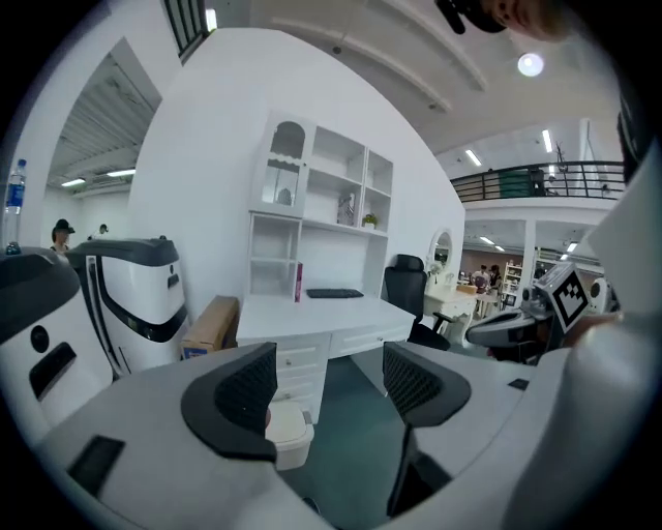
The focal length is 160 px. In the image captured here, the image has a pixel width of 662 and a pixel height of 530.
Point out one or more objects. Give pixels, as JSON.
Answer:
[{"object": "bin", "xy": [291, 433]}]

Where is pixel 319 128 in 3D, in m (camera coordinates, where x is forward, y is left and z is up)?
(0.884, 0.093, 0.951)

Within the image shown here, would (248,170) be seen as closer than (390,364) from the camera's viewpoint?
No

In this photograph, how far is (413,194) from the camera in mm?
1631

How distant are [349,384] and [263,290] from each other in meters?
1.118

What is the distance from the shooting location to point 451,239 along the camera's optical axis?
1.989 m

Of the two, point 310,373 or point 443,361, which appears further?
point 310,373

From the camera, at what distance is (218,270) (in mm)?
1031

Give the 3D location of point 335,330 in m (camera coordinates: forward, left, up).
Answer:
(0.688, -0.015, -0.307)

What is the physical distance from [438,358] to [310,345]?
0.684 metres

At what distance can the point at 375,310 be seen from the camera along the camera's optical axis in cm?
101.2

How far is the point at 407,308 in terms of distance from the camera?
154.0 centimetres

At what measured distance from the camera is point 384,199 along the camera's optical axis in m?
1.250

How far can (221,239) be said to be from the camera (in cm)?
101.4

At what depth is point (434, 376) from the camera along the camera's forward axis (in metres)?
0.046

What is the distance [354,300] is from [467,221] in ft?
18.344

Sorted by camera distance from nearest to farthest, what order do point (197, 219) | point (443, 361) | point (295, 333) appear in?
point (443, 361) → point (295, 333) → point (197, 219)

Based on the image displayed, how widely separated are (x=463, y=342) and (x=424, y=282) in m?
1.436
